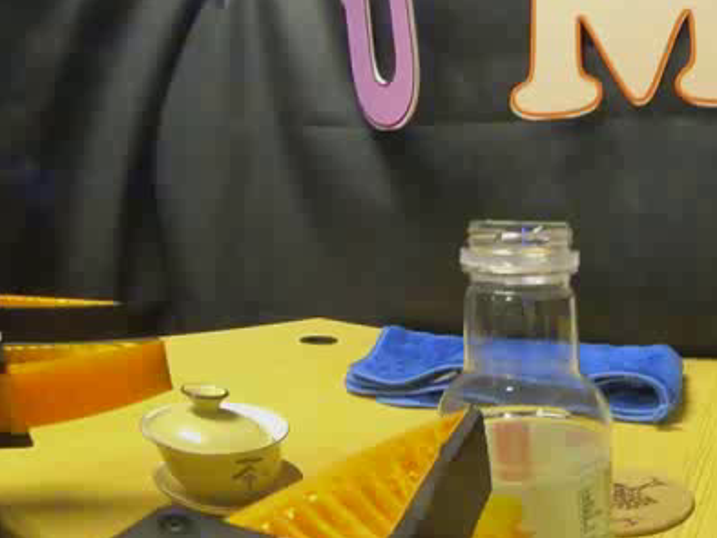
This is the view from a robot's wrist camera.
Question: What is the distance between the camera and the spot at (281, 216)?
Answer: 1069mm

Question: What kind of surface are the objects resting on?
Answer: They are resting on a yellow tabletop.

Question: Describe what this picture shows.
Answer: Orange and black gripper fingers reach over a table holding a clear bottle, a small lidded cup and a folded blue cloth, with a dark curtain and large letters behind.

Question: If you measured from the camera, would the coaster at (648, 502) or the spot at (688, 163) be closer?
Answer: The coaster at (648, 502)

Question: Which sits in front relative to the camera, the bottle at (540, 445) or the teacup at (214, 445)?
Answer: The bottle

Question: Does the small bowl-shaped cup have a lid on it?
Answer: Yes, it does.

